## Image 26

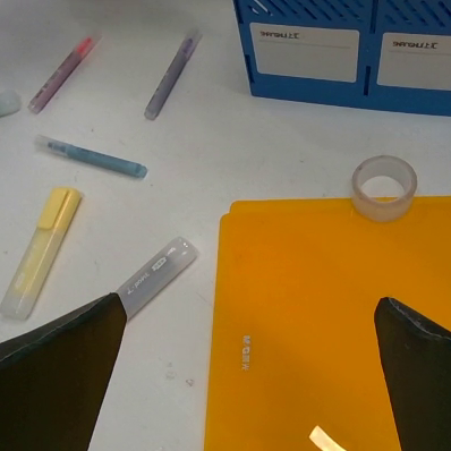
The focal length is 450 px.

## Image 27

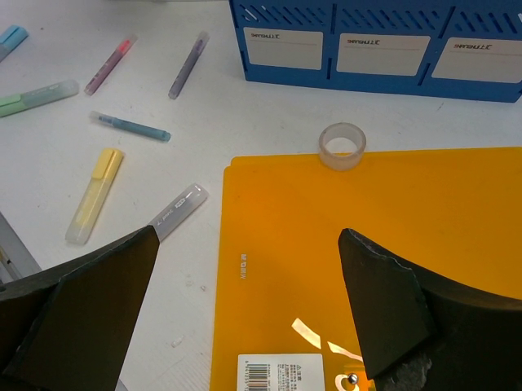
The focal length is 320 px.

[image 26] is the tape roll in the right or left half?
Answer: right
